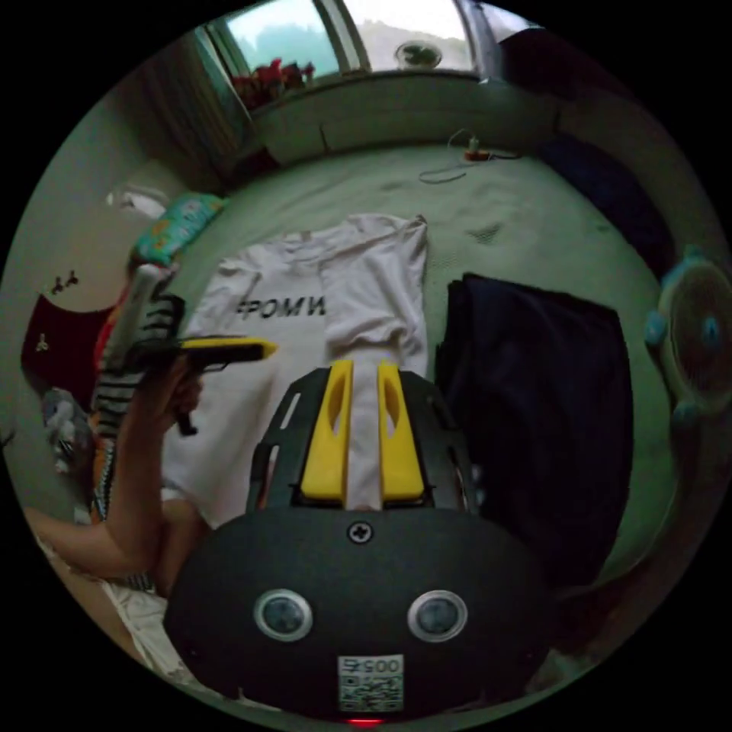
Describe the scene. A white shirt with dark lettering lies on a pale green bed beside a dark navy folded garment. A person at the left holds a black and yellow gripper, and another black and yellow gripper is in the foreground. A fan stands at the right, and there is a window at the back.
Let me know the depth of the shirt @ (366,290). Measure in cm. 40.1
depth of the dark folded garment @ (541,396)
Measure in cm. 19.3
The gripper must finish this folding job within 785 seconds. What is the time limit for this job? The time limit is 785 seconds.
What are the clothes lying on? A pale green bed
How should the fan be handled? Hold it by its base or frame and keep the gripper away from the blades.
